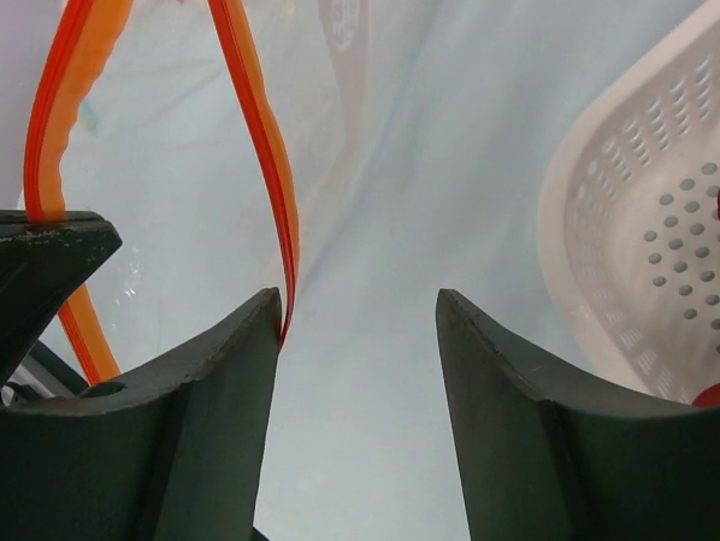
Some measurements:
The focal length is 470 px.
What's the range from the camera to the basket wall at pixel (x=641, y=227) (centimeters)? 26.9
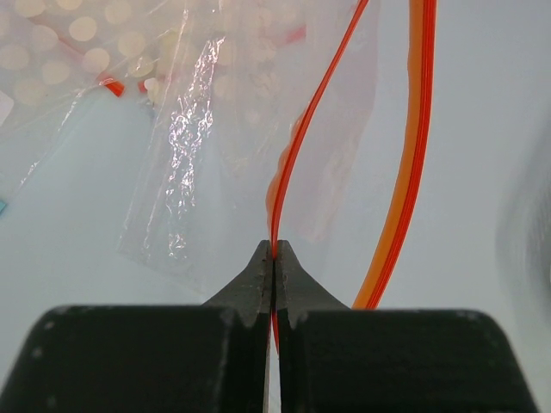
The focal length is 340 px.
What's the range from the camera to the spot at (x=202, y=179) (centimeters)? 34.2
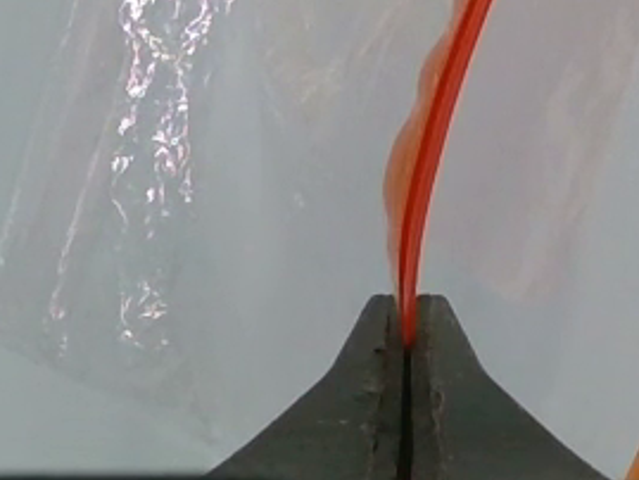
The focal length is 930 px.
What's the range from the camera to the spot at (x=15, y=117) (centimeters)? 34.9
